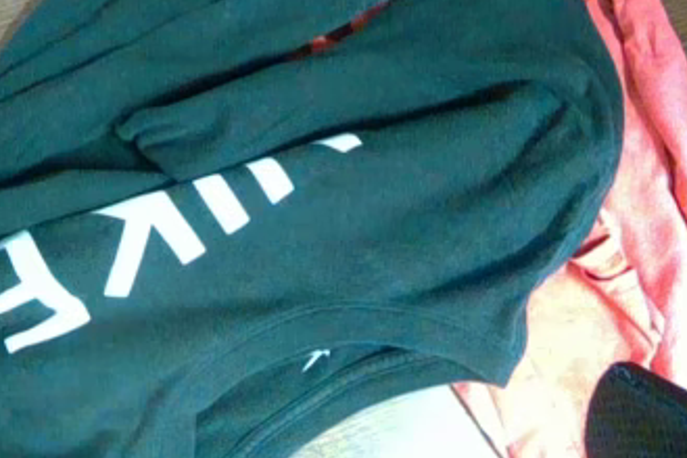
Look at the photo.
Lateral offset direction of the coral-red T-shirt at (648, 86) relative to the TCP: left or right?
Right.
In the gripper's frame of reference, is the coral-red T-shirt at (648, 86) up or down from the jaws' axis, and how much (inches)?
Down by 2.9 inches.
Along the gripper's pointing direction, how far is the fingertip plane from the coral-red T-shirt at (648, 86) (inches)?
13.4 inches.
